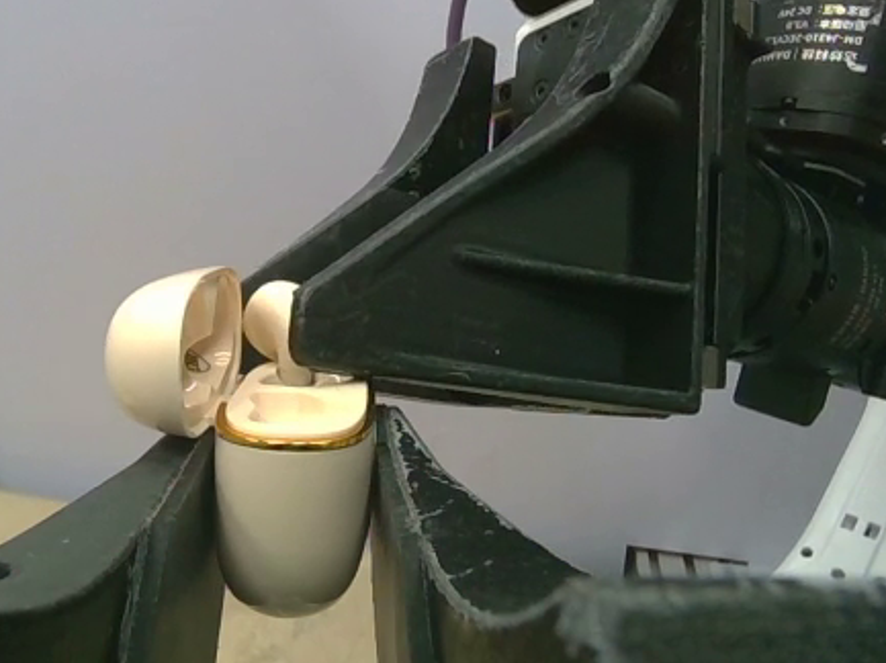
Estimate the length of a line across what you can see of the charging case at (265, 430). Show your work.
Real size ≈ 5.1 cm
Opposite edges: (175, 277), (353, 578)
Size in the image = √((353 − 175)² + (578 − 277)²) = 350 px
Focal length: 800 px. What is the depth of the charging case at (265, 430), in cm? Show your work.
Distance = focal length × real size / size in the image = 800 × 5.1 / 350 = 11.7 cm
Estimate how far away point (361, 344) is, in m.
0.134
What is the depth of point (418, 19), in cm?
62.8
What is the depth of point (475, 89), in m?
0.210
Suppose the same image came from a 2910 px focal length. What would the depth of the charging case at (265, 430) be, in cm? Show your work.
Distance = focal length × real size / size in the image = 2910 × 5.1 / 350 = 42.4 cm
